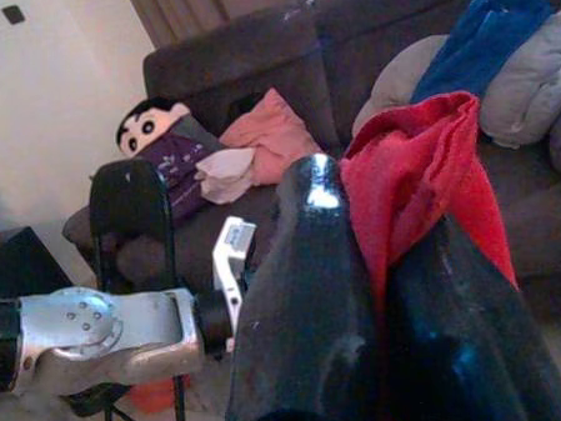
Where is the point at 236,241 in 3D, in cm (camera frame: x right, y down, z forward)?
(-3.2, 2.3, 37.7)

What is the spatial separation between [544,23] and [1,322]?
3.167 feet

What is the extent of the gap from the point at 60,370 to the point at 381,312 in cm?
30.6

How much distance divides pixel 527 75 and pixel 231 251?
750mm

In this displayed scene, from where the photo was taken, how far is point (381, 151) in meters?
0.071

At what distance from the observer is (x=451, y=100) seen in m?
0.077

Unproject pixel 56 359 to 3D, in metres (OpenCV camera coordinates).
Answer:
(-0.133, 0.088, 0.312)

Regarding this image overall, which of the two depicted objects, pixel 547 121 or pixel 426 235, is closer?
pixel 426 235

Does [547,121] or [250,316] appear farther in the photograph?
[547,121]

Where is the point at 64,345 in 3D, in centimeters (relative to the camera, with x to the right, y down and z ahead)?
(-12.9, 8.1, 31.4)

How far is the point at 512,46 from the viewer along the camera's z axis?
88.6cm

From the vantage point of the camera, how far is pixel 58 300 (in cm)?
33.1

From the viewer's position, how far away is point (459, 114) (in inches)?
2.88

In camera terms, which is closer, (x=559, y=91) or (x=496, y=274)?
(x=496, y=274)

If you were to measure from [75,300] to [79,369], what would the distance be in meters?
0.042

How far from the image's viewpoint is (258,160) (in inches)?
56.87

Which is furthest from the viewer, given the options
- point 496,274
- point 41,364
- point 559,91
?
point 559,91

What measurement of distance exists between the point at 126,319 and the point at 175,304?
3.7 cm

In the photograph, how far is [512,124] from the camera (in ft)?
2.982

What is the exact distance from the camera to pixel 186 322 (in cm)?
35.7

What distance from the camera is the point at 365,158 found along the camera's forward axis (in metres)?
0.075

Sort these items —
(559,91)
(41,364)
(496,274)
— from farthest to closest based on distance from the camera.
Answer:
(559,91), (41,364), (496,274)
